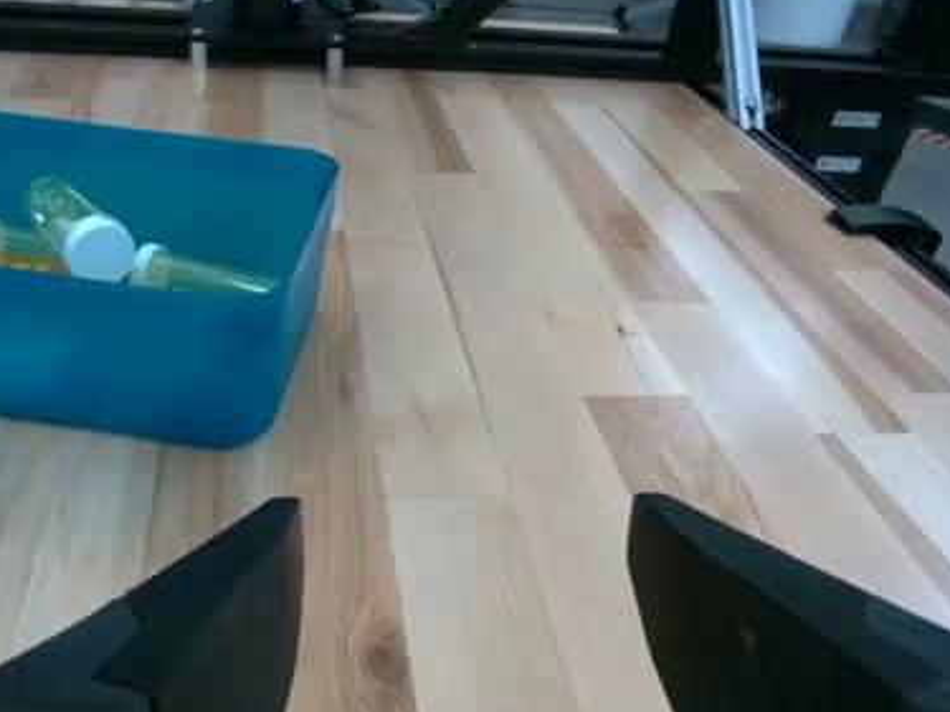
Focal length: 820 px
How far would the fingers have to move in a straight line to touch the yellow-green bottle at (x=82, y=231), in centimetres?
Around 24.8 cm to the yellow-green bottle at (x=82, y=231).
